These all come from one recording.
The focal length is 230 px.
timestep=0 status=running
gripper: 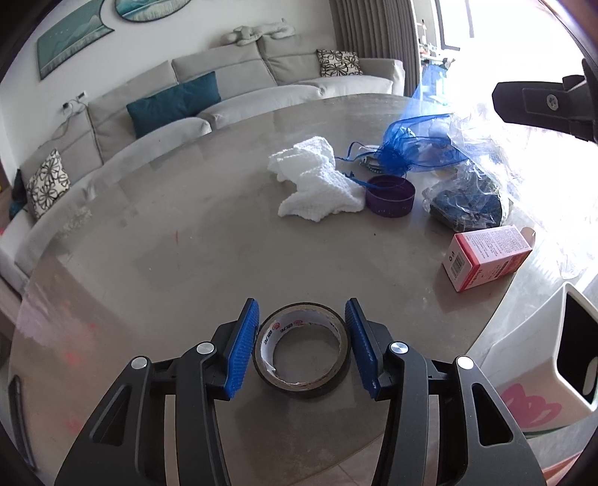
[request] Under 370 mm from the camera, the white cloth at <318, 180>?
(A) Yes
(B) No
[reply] (A)
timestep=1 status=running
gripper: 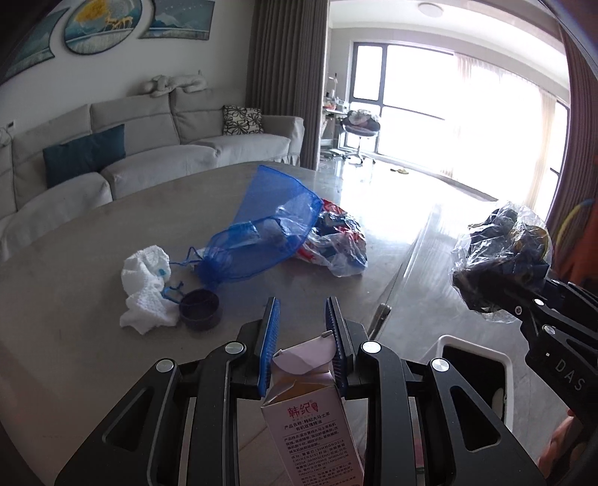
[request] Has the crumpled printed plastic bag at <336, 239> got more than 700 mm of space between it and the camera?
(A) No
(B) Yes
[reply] (A)
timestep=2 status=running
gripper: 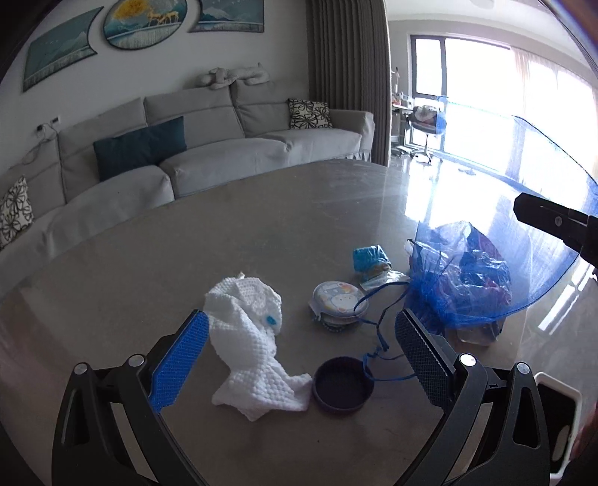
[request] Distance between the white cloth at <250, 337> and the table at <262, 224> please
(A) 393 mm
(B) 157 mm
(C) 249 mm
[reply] (C)
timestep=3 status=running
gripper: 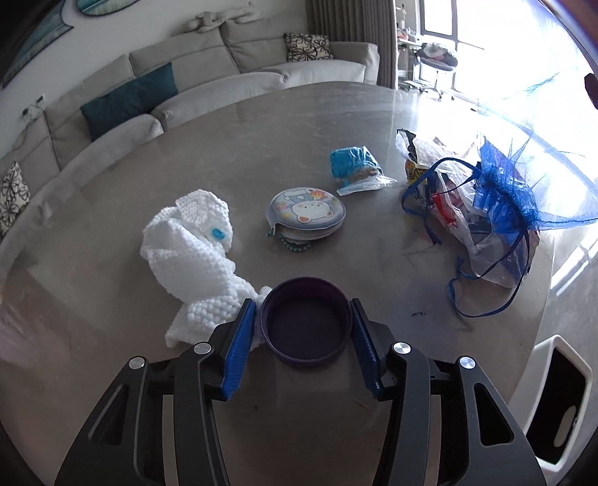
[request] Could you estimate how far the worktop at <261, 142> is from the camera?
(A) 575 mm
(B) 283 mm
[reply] (B)
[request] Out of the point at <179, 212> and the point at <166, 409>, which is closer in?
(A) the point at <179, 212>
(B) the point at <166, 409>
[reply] (B)
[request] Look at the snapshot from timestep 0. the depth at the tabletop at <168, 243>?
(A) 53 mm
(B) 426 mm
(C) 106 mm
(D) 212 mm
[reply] (D)
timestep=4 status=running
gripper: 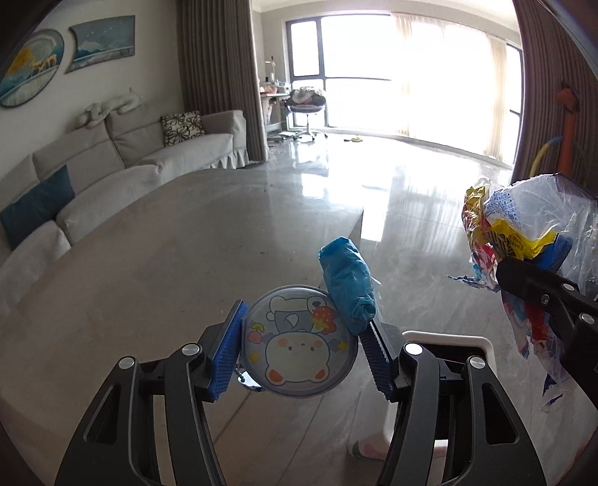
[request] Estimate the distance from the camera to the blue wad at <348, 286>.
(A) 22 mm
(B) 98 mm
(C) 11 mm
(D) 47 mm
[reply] (B)
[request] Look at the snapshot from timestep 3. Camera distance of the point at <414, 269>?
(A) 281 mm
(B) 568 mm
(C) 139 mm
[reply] (C)
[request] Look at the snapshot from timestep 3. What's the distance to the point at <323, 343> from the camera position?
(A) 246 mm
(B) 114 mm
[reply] (B)
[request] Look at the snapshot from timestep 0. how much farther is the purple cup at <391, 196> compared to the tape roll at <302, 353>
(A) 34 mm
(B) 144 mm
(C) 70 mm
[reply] (C)
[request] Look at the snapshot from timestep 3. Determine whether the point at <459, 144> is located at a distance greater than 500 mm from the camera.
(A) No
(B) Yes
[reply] (A)
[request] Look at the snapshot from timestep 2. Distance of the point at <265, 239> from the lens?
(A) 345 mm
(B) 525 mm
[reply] (A)
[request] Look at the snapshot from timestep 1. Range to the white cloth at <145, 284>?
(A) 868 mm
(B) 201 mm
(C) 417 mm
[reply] (B)
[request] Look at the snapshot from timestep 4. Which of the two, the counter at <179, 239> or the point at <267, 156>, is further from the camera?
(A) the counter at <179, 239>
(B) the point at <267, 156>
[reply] (B)
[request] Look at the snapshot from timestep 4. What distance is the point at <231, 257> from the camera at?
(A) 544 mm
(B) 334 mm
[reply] (B)
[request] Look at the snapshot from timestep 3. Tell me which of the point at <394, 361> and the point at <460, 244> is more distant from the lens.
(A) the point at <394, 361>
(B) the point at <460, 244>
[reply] (B)
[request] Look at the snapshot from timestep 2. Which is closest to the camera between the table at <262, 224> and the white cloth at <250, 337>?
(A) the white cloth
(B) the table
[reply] (A)
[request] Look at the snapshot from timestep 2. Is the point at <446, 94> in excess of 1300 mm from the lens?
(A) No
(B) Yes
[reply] (B)
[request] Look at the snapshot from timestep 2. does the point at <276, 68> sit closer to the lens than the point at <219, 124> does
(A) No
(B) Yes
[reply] (A)
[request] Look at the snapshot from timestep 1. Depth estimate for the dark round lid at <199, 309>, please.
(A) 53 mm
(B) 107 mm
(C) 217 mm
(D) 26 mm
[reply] (C)
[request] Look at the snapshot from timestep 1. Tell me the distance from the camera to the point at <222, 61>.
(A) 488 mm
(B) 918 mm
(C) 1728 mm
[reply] (C)
